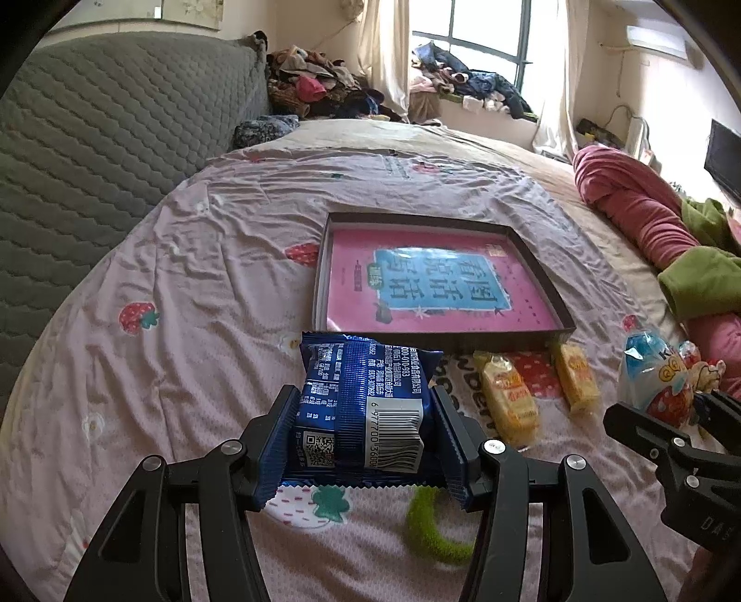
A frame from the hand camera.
In this gripper camera view, is the blue snack packet at (364, 419) narrow enough to fit between fingers that open to 0.1 m?
A. Yes B. No
A. Yes
From where the camera sits, is the blue snack packet at (364, 419) farther or closer than the shallow dark-rimmed box at (412, 281)?
A. closer B. farther
A. closer
Which direction in the image, down or up, should the shallow dark-rimmed box at (412, 281) be moved toward the blue snack packet at (364, 419)?
A. down B. up
A. down
